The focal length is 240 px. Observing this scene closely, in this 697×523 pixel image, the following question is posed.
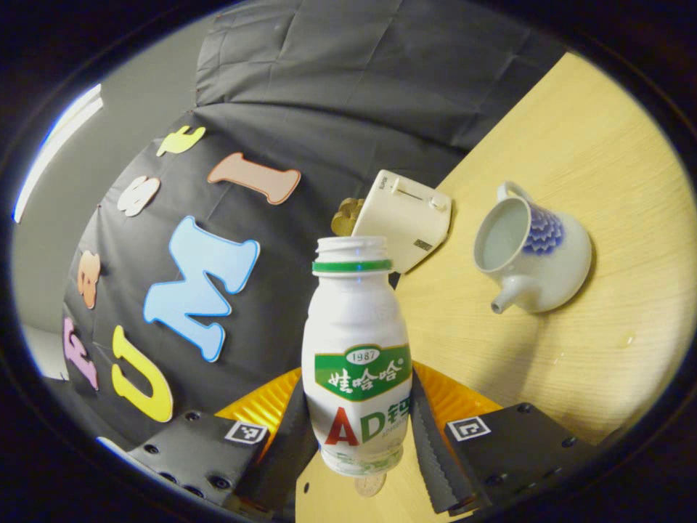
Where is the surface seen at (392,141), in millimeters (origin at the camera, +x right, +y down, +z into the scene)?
(141, -445, 655)

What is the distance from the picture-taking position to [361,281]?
97mm

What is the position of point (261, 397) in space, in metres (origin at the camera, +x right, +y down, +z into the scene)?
(-0.043, 0.076, 0.090)

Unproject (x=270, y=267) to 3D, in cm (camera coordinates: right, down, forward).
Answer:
(-19.9, 1.7, 56.7)

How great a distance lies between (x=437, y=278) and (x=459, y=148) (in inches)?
17.32

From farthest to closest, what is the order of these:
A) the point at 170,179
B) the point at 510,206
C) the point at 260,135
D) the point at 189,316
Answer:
the point at 260,135
the point at 170,179
the point at 189,316
the point at 510,206

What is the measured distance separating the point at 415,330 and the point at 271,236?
44.2cm

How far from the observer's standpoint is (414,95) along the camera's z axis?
0.47m

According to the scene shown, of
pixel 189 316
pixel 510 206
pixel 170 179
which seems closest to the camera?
pixel 510 206

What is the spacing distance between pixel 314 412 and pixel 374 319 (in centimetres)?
6.8

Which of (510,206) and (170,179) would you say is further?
(170,179)

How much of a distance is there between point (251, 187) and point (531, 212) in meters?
0.70

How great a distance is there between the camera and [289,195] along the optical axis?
64.4 cm

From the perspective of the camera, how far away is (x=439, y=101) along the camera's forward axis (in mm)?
468

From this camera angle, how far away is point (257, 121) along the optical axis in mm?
721

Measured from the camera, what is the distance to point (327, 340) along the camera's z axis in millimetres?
93

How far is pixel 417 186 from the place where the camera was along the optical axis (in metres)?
0.40

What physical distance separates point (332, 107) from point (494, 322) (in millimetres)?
808

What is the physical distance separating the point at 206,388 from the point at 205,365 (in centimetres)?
7.6

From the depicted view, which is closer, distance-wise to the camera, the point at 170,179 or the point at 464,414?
the point at 464,414

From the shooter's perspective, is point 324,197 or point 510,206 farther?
point 324,197

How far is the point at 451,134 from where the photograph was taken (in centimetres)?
49.1

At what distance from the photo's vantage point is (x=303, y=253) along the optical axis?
59.2 cm
